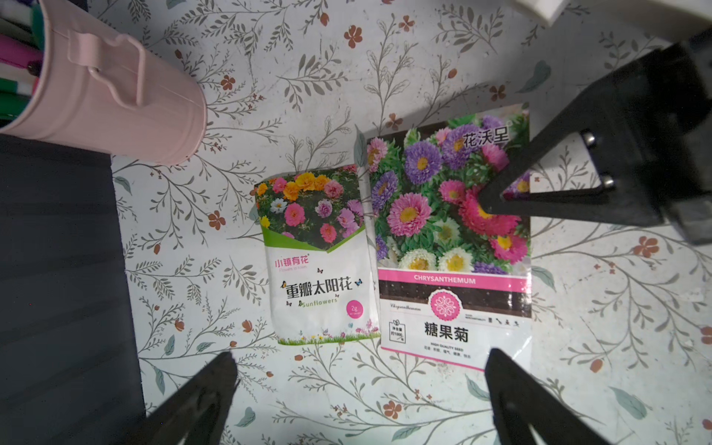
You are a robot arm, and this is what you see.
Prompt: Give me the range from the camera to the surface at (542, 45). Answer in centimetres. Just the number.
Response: 19.2

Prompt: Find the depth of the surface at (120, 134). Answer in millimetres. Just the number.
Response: 187

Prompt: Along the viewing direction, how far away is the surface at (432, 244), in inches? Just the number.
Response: 7.5

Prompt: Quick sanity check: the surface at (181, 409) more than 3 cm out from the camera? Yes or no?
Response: yes

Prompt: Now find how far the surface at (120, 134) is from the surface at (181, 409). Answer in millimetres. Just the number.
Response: 207

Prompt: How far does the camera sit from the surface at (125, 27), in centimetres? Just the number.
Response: 26.5

